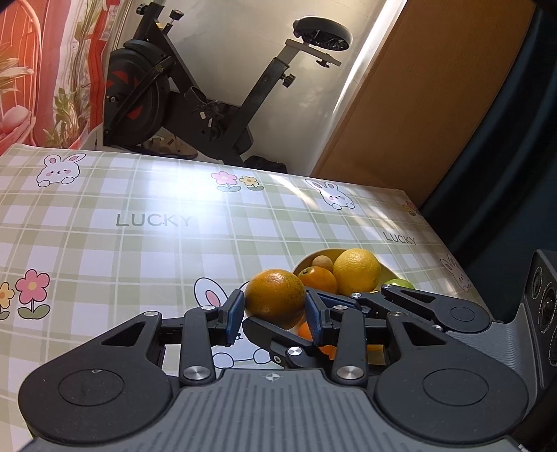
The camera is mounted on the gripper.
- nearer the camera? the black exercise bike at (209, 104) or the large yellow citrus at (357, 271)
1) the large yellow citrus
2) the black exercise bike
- 1)
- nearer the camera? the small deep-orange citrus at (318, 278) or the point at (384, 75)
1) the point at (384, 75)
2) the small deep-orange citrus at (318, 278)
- 2)
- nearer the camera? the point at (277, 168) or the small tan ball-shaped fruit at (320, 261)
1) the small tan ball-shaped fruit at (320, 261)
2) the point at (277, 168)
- 1)
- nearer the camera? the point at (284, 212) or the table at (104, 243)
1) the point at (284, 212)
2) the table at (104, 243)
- 2)
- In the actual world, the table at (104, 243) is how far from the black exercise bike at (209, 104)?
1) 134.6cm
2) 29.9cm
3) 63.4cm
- 3)
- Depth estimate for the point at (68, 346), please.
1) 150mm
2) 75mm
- 1)
